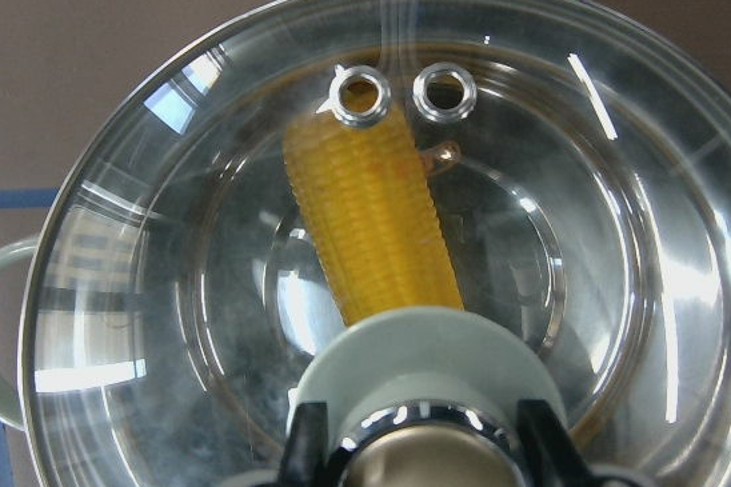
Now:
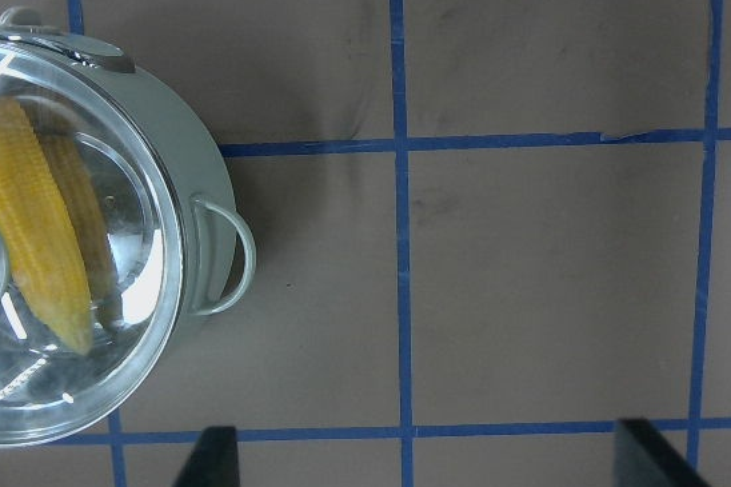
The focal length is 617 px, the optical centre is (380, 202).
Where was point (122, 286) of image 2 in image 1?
hidden
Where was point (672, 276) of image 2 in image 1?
out of view
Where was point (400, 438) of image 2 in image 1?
out of view
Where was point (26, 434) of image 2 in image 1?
out of view
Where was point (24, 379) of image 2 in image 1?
out of view
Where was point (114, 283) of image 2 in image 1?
hidden
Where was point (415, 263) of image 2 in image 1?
out of view
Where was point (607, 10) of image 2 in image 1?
out of view
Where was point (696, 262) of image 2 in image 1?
out of view
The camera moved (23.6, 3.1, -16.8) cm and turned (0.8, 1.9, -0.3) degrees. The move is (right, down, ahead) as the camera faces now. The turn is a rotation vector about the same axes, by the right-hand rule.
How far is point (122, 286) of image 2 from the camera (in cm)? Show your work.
Match in image 1: hidden, so can't triangulate
Depth ≈ 42.0 cm
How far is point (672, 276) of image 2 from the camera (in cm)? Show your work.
Match in image 1: out of view, so can't triangulate
Depth ≈ 48.9 cm
